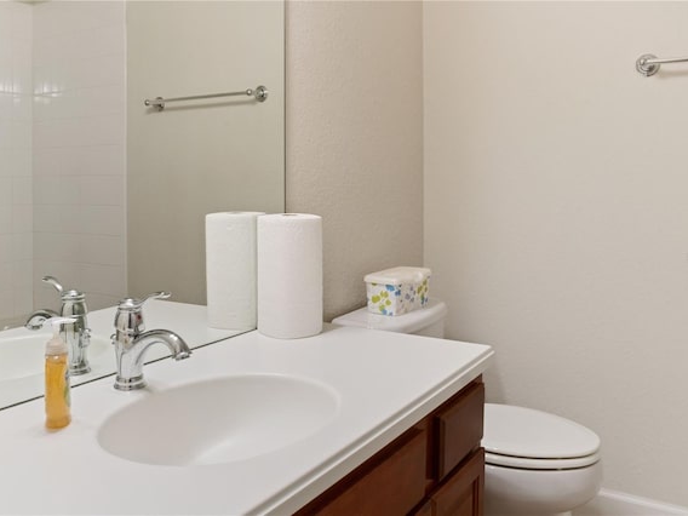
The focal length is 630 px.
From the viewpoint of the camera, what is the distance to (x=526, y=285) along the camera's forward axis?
2.06 m

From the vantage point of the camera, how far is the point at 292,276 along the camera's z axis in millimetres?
1393

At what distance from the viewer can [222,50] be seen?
1423mm

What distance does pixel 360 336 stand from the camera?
4.77ft

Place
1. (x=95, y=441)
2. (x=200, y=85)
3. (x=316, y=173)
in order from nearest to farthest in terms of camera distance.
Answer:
(x=95, y=441) → (x=200, y=85) → (x=316, y=173)

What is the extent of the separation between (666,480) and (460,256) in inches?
36.2

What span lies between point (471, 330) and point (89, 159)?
56.5 inches

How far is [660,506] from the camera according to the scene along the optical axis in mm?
1905

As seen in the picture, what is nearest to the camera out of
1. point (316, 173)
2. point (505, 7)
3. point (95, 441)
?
point (95, 441)

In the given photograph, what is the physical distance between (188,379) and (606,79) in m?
1.50

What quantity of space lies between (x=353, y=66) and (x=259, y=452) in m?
1.13

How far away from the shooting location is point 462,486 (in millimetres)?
1246

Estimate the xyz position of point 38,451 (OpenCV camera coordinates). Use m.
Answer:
(-0.39, 0.25, 0.82)

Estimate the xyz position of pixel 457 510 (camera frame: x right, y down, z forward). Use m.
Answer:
(0.22, 0.50, 1.24)

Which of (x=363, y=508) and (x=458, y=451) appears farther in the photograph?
(x=458, y=451)

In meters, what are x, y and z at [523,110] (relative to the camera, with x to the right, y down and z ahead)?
(0.57, -0.47, 2.01)

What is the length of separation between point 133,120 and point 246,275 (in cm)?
43

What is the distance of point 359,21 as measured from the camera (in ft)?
5.93

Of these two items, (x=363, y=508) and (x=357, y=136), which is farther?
(x=357, y=136)

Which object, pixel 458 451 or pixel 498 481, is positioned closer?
pixel 458 451

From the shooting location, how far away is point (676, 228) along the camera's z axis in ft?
5.97

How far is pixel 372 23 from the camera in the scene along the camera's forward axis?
188cm

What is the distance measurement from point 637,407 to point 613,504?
0.32 metres
